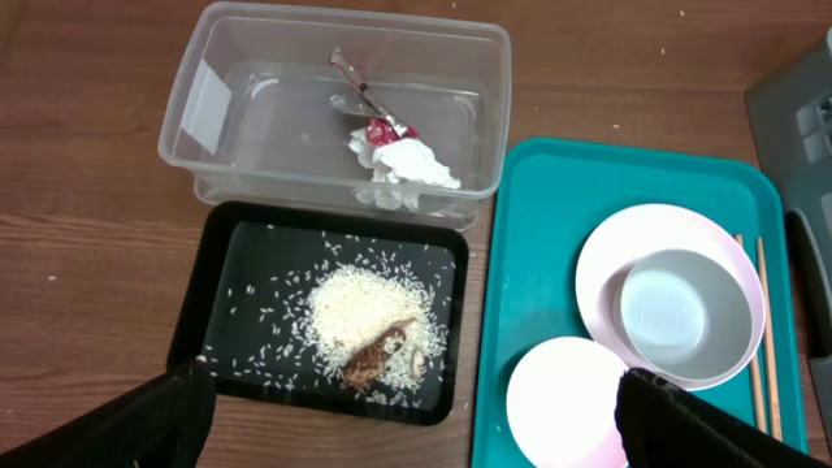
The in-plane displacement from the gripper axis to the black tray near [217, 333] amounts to 21 centimeters left and 21 centimeters down.
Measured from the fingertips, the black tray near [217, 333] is 40 centimeters away.
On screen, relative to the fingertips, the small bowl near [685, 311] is higher.
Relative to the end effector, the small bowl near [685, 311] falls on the right.
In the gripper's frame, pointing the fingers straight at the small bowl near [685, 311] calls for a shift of 27 centimeters right and 18 centimeters down.
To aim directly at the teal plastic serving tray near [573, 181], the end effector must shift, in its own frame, down.
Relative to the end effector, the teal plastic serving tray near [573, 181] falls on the right.
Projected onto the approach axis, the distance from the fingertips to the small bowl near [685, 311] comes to 28 centimeters.
